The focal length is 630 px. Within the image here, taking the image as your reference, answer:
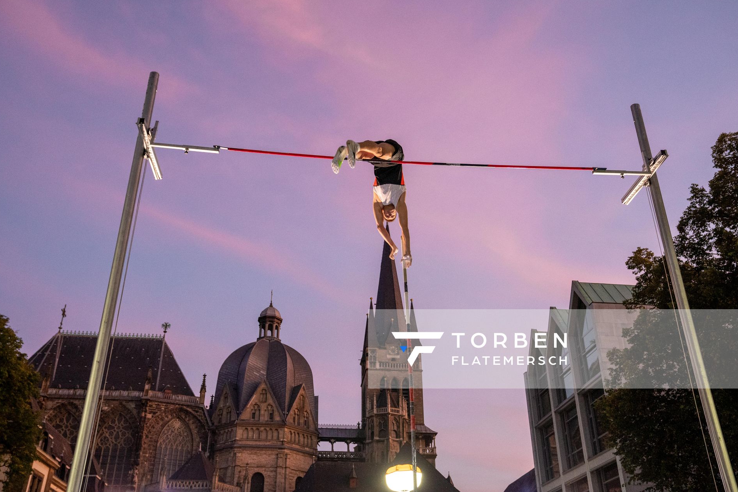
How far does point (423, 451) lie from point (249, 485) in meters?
20.6

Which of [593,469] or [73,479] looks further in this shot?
[593,469]

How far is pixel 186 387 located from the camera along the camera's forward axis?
184ft

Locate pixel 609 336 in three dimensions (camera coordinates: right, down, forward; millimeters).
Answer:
(10420, 3907, 27386)

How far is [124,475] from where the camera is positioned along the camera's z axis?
159 feet

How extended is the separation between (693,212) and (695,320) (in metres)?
3.12

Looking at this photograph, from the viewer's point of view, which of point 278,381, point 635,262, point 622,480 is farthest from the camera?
point 278,381

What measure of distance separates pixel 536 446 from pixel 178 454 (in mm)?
29831

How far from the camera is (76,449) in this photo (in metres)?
7.24

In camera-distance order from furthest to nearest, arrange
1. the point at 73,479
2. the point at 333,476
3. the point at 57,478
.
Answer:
the point at 333,476 > the point at 57,478 > the point at 73,479

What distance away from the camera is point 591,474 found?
27953 millimetres

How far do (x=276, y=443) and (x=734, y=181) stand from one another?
1790 inches

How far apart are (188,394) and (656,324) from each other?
46.8 metres

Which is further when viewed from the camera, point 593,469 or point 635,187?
point 593,469

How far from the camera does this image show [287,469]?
174ft

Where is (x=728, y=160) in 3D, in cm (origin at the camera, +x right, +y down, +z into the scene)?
(924, -221, 1630)

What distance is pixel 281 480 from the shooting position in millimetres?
51990

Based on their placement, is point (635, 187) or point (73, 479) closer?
point (73, 479)

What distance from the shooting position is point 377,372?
68.2m

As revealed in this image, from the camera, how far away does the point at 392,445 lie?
2430 inches

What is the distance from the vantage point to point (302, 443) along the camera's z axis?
55.9m

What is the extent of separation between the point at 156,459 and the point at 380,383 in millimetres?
25025

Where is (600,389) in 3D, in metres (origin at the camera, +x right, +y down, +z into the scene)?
(10.16, 6.31, 27.79)
